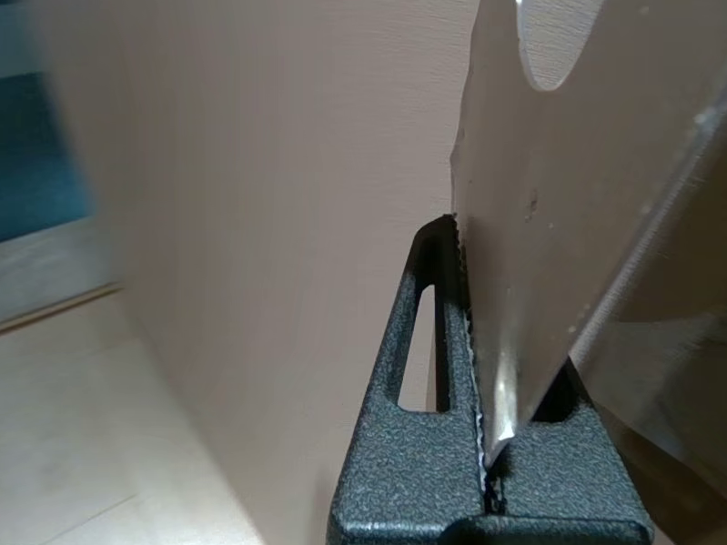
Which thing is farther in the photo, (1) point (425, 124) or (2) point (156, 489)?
(2) point (156, 489)

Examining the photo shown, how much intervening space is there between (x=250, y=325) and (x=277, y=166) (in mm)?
198

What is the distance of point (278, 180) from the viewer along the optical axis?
31.8cm

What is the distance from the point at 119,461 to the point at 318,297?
82.7cm

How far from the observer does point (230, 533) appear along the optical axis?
93.4 cm

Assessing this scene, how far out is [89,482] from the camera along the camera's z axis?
0.983 m

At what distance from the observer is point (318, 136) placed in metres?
0.261

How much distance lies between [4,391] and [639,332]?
1.188 metres

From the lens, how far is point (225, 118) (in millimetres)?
348

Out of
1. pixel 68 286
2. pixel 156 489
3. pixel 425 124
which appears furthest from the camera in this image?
pixel 68 286

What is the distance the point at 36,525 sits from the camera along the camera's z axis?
0.937 m

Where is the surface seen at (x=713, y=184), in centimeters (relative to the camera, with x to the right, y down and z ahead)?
(7.2, -1.8, 11.7)

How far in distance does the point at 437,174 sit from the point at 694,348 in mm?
99

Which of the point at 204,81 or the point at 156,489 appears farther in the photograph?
the point at 156,489

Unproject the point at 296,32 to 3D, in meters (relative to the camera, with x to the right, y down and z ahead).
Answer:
(-0.027, -0.098, 0.242)

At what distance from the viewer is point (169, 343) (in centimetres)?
88.2

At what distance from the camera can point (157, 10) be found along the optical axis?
369 millimetres

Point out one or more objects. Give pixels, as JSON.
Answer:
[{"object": "sign", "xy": [546, 211]}]
